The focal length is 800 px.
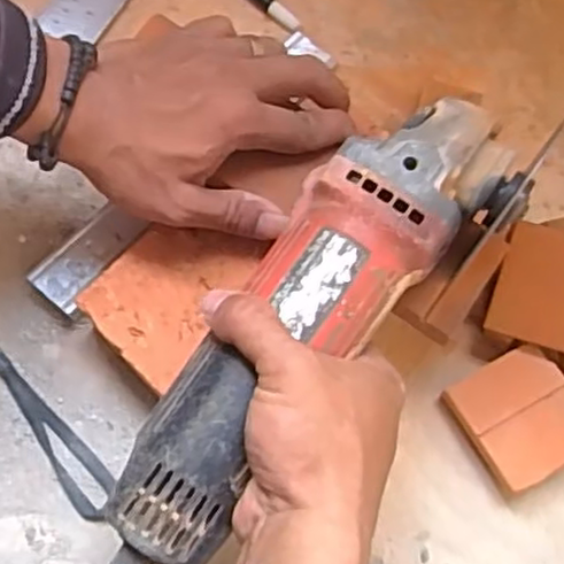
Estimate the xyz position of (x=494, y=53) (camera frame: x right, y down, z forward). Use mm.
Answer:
(139, -149, 530)

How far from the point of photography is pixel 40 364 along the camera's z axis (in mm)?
458

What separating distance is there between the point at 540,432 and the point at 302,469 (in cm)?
18.9

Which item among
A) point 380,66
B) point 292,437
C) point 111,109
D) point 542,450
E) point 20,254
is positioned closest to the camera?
point 292,437

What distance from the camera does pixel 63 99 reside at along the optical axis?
0.358m

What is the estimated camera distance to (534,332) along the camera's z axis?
0.440 meters

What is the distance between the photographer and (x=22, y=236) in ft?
1.578

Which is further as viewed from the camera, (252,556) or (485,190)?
(485,190)

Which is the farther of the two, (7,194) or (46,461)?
(7,194)

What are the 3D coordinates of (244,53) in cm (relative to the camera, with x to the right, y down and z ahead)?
(-2.0, -11.7, 41.2)

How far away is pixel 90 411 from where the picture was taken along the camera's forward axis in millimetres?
453

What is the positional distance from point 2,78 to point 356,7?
0.277 m

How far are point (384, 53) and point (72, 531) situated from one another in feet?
1.156

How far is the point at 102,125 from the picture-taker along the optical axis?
14.70 inches

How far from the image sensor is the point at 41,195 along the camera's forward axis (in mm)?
490

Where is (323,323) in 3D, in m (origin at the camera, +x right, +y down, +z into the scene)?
(0.017, 0.017, 0.335)

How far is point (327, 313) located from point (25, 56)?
0.169 meters

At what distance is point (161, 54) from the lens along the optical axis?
40.1cm

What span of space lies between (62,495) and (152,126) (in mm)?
209

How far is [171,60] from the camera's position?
0.399m

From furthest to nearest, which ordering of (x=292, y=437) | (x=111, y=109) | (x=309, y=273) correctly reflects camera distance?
(x=111, y=109) → (x=309, y=273) → (x=292, y=437)

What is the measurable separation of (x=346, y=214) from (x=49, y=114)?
0.460 feet
